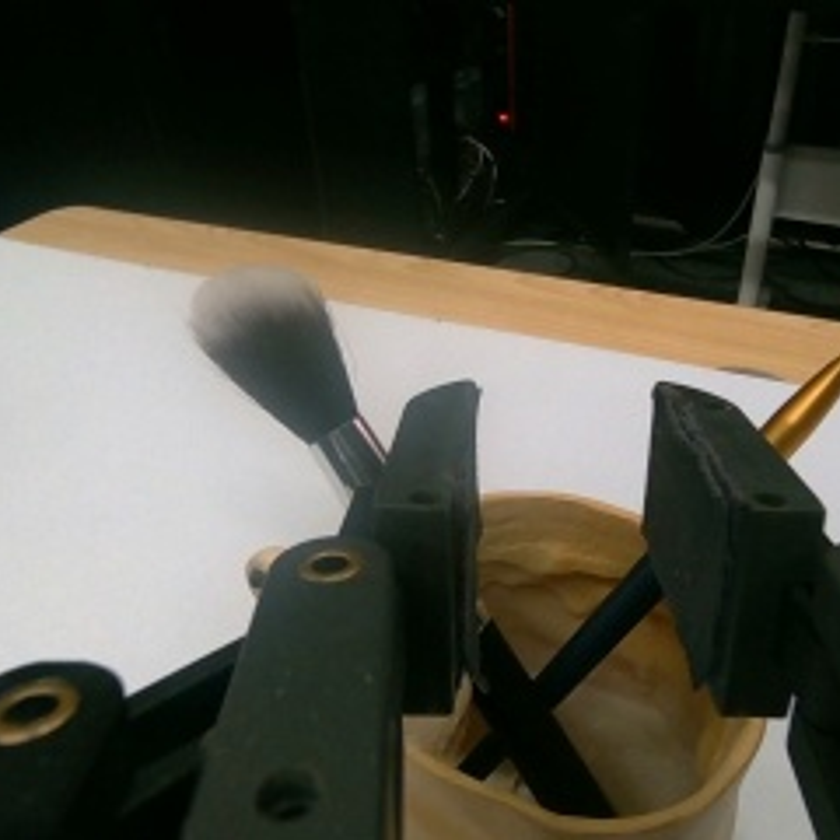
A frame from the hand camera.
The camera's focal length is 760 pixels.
[request] In the real world, how wide is the fluffy makeup brush at pixel [260, 316] in inches? Just the number.
[reply] 0.7
[request] Seen from the camera, which is farther off, the tan bag-shaped pot or the fluffy makeup brush at pixel [260, 316]?
[reply] tan bag-shaped pot
[request] How far does the fluffy makeup brush at pixel [260, 316] extend at its longest in inches? Just the number.
[reply] 1.5
